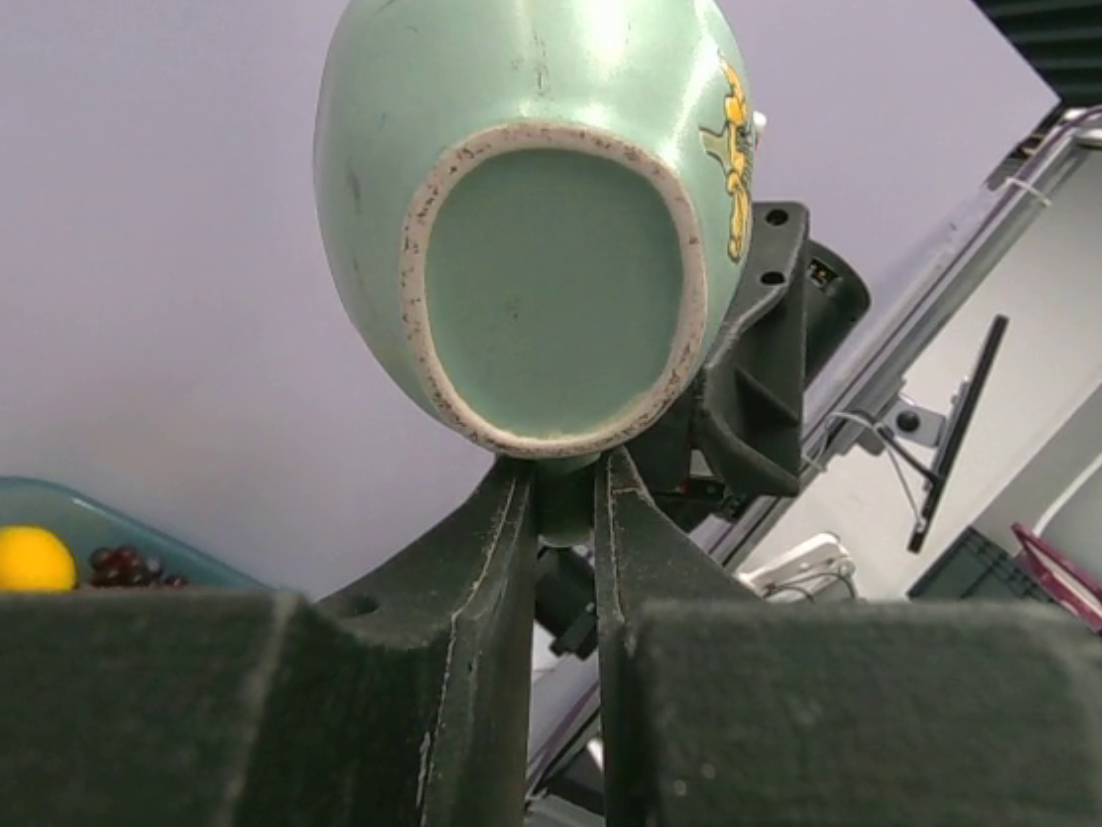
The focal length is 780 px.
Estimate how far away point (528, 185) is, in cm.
9.6
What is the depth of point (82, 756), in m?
0.030
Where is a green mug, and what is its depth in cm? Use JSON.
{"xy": [538, 127], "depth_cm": 9.3}
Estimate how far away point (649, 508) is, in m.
0.105
